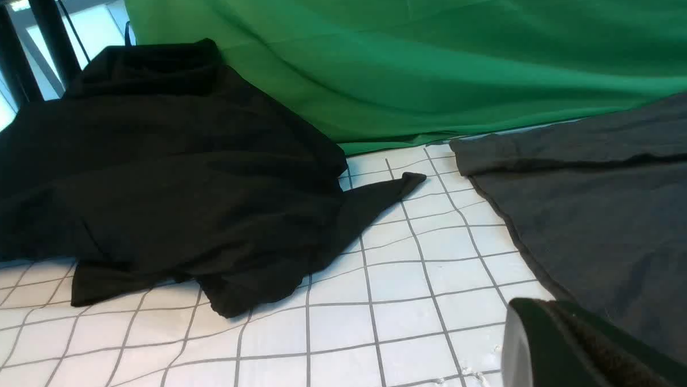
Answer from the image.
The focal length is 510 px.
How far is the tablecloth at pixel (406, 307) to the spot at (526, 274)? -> ~9.6cm.
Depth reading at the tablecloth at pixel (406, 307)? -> ~37.8cm.
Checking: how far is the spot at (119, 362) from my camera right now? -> ~37.2cm.
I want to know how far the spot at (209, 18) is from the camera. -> ~59.3cm.
